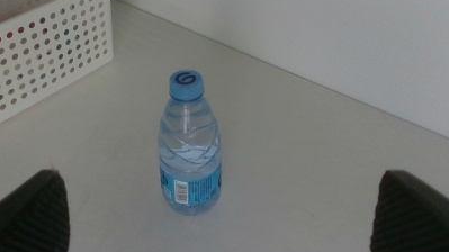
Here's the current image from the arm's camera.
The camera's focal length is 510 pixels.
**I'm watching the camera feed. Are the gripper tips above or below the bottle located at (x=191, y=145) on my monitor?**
below

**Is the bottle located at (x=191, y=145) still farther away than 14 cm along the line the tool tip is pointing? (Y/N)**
Y

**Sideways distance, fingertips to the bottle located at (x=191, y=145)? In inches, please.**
left: 0.4

